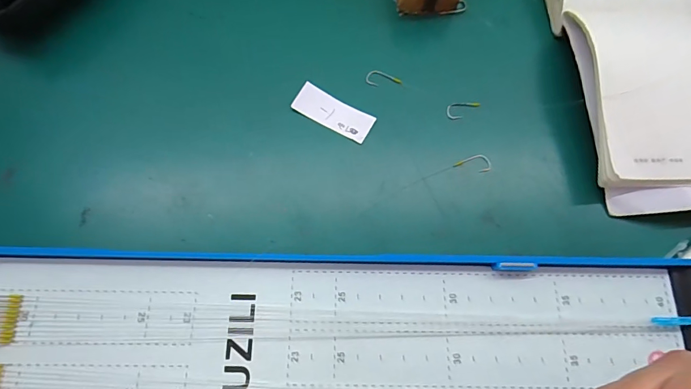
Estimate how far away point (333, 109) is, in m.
0.22
